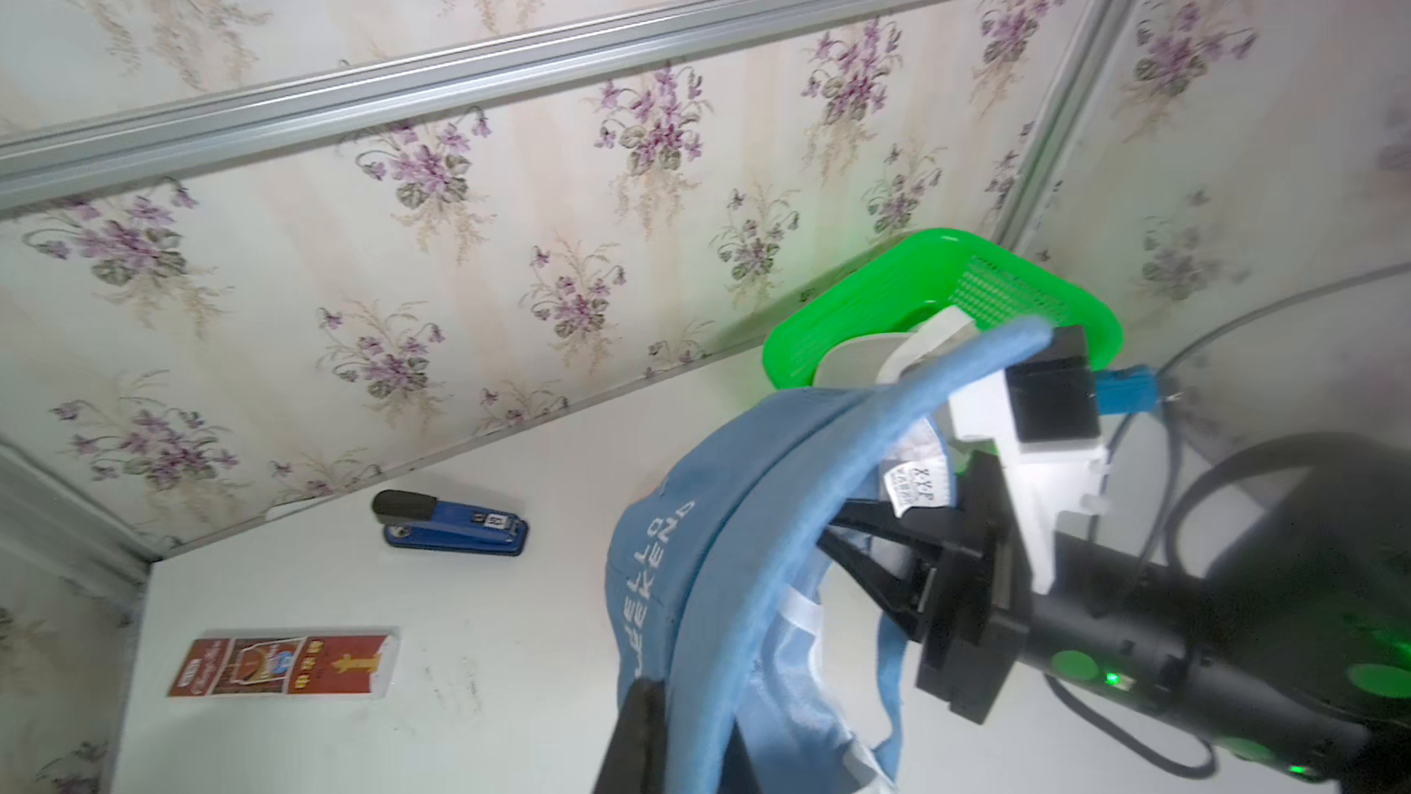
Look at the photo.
> how far is the red packet from the camera along each axis (x right, y down, z forward)? give three numbers in cm.
(-35.1, 23.4, 50.9)
> Give the 3D coordinates of the blue stapler relative to the camera origin, in cm, with the axis convention x right, y down, z forward.
(-25.7, 12.4, 55.6)
